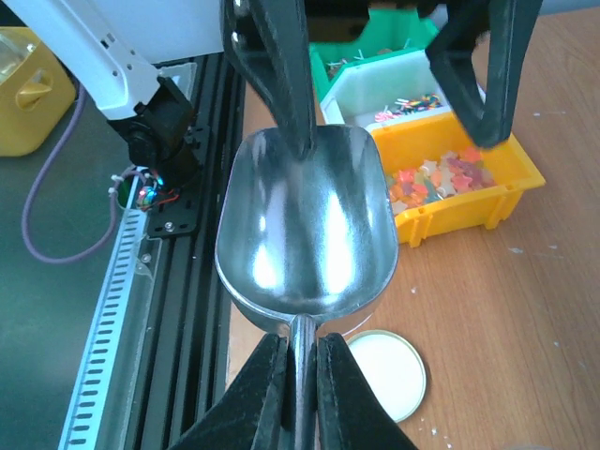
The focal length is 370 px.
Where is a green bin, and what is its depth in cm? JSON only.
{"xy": [397, 30], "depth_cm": 59.1}
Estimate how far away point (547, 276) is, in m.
0.38
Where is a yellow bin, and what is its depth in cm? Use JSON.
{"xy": [411, 142], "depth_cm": 43.2}
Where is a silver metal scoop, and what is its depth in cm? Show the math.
Position in the image: (307, 252)
Opposite edges: (230, 291), (388, 283)
Size in pixels = √((388 − 230)² + (291 − 283)²) = 158 px
Physical size ≈ 4.5 cm
Distance = focal length × physical size / size in pixels = 370 × 4.5 / 158 = 10.5 cm
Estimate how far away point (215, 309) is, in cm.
42.6
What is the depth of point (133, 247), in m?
0.48
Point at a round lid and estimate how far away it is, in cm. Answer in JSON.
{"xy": [392, 367], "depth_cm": 35.5}
